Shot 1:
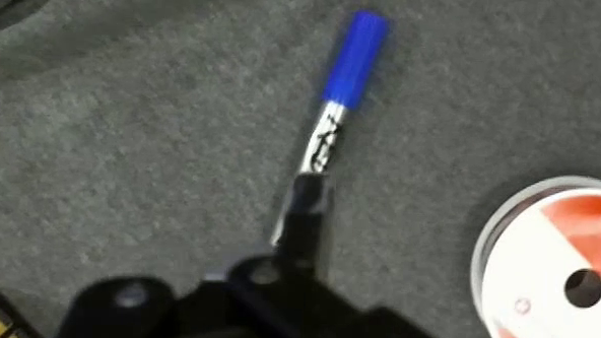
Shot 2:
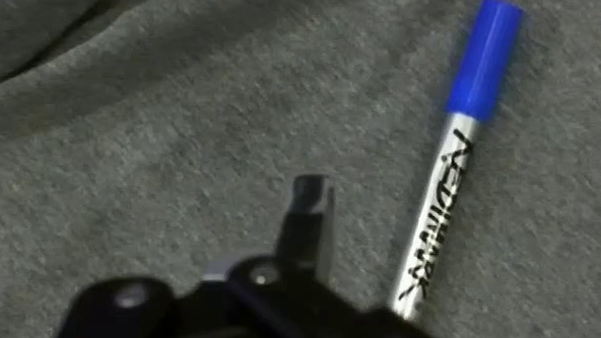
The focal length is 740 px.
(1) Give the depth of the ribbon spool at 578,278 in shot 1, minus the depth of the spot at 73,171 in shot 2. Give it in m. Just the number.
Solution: 0.051
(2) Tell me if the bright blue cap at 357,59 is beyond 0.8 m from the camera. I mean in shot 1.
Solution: no
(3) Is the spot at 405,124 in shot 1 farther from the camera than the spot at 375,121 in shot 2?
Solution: yes
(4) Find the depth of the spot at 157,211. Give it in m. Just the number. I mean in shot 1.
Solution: 0.365
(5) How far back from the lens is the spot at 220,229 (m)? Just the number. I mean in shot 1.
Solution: 0.368
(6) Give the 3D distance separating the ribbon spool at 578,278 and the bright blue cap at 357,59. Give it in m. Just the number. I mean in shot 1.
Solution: 0.150
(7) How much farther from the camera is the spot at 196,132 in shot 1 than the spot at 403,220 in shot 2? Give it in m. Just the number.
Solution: 0.071
